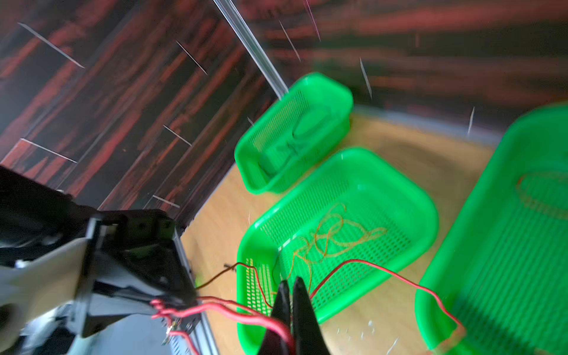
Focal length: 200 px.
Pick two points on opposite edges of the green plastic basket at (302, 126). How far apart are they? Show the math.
True span ≈ 37.5 cm
Opposite edges: (244, 183), (344, 86)
Span in the image = √((344 − 244)² + (183 − 86)²) = 139 px
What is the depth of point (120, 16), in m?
0.54
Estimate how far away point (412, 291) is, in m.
0.34
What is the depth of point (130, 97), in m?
0.61
